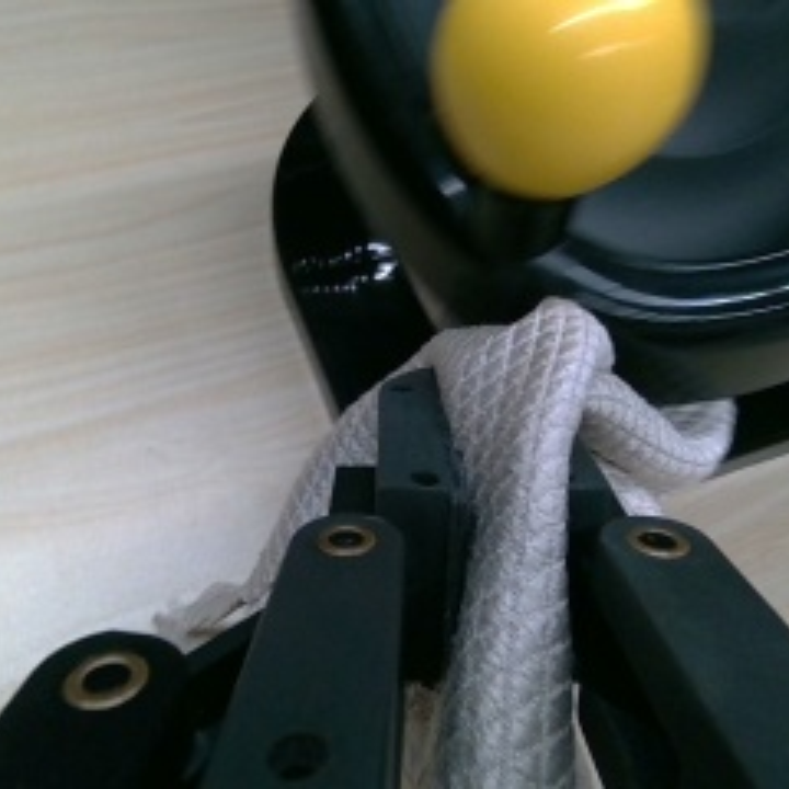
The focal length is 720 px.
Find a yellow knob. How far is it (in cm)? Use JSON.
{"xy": [563, 87], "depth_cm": 8.2}
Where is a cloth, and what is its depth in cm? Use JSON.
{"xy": [524, 478], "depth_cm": 8.3}
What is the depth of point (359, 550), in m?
0.071
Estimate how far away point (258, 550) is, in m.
0.190
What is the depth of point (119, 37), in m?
0.323
